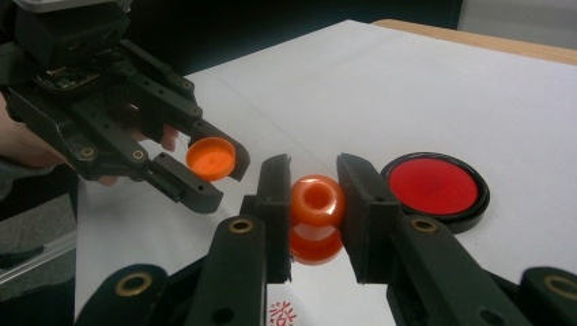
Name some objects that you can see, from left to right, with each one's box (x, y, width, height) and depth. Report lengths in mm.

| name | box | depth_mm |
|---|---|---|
| white paper sheet | [76, 22, 501, 304] | 331 |
| red ink pad | [381, 152, 109, 82] | 198 |

